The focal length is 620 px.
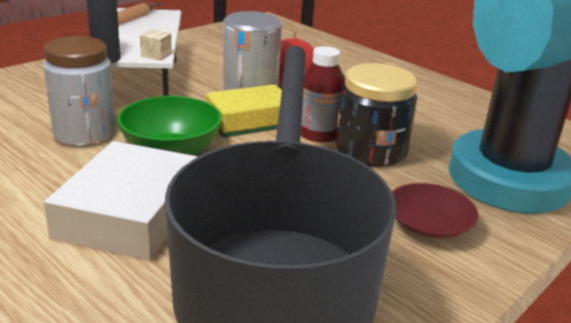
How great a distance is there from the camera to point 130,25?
848mm

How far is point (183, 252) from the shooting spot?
421mm

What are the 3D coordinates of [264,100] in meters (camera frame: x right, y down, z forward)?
(-0.026, -0.075, 0.756)

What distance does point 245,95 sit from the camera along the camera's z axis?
765 millimetres

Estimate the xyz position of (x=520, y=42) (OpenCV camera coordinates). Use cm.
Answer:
(21.8, -11.1, 56.0)

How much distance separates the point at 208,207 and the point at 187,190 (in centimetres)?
3.9

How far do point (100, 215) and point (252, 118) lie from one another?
0.260 meters

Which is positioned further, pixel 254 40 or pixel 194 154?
pixel 254 40

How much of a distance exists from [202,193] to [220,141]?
0.217 m

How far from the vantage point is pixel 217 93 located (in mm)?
766

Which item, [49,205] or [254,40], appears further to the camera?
[254,40]

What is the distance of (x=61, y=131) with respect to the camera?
686mm

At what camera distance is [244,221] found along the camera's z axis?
0.563 meters

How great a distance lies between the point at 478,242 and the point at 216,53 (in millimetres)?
556

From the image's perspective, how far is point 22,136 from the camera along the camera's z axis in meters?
0.713

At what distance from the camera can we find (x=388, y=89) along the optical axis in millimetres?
648

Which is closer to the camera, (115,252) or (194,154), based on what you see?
(115,252)
